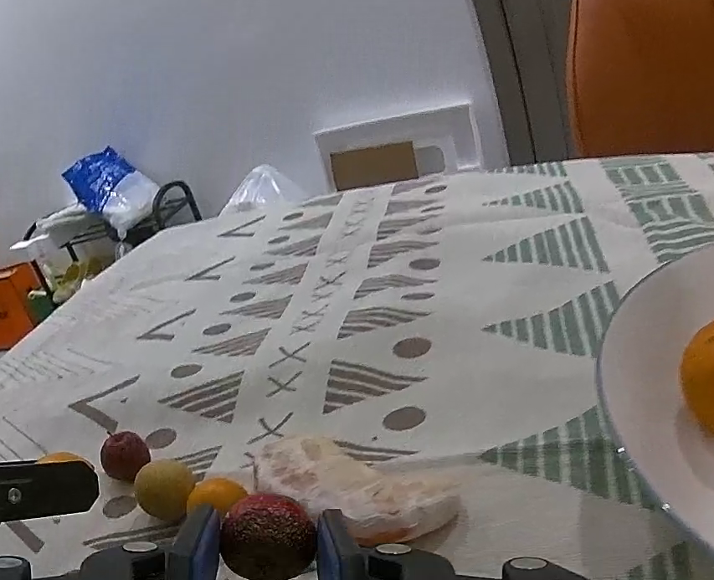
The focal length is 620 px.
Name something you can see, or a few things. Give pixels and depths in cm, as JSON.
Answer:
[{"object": "dark red fruit", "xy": [268, 536], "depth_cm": 12.3}]

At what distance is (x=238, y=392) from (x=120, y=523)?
0.299 feet

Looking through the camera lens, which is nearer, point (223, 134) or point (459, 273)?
point (459, 273)

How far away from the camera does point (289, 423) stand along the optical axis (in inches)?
11.27

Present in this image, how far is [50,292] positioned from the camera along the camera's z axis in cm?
208.8

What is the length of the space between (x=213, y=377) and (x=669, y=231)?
0.282 meters

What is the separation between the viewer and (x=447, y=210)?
46.0 cm

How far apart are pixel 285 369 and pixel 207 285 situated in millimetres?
168

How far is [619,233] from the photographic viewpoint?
364mm

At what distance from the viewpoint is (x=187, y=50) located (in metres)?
1.769

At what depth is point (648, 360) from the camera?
0.718 feet

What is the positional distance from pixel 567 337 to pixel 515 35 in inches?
57.94

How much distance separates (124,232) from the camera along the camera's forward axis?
185.0 centimetres

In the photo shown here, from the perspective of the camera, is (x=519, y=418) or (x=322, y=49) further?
(x=322, y=49)

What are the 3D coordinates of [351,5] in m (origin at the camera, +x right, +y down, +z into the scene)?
(0.007, -0.788, 1.605)

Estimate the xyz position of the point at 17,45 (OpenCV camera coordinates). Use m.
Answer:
(-1.150, -0.906, 1.851)

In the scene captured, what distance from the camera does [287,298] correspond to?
404mm

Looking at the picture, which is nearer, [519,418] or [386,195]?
[519,418]
